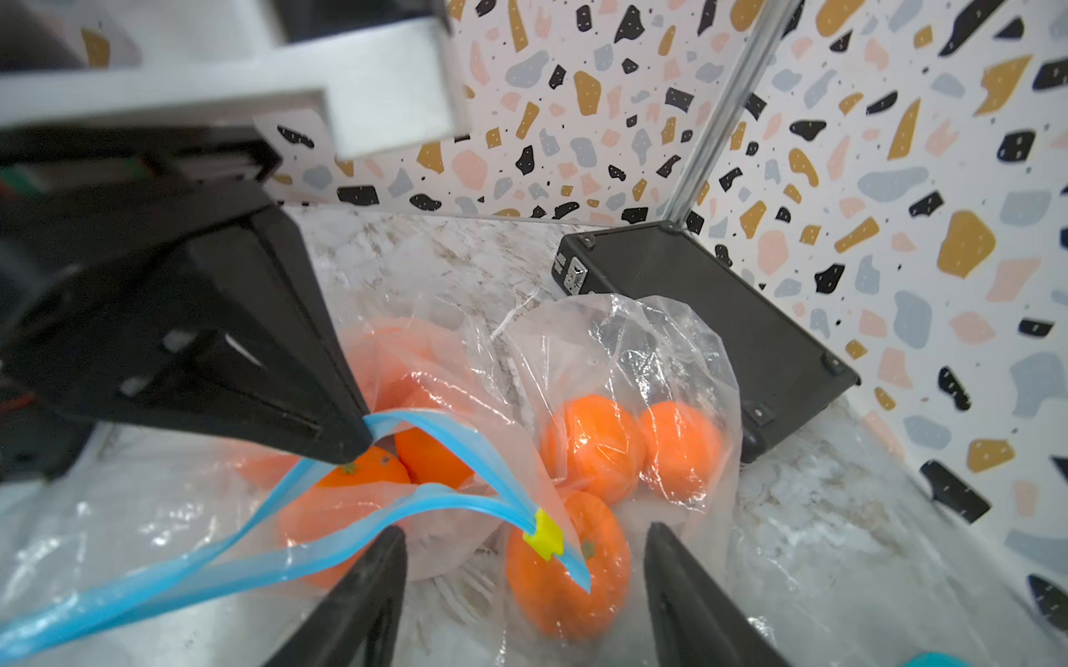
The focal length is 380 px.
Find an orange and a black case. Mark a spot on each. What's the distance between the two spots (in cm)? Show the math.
Orange: pixel (569, 612), depth ≈ 20.4 cm
Black case: pixel (643, 260), depth ≈ 46.1 cm
Difference in the image plane ≈ 25.5 cm
Depth difference = 46.1 − 20.4 = 25.7 cm
Straight-line distance = √(difference in the image plane² + depth difference²) = √(25.5² + 25.7²) = 36.2 cm
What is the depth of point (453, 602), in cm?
24.0
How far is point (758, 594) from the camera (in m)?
0.285
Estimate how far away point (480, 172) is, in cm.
60.7
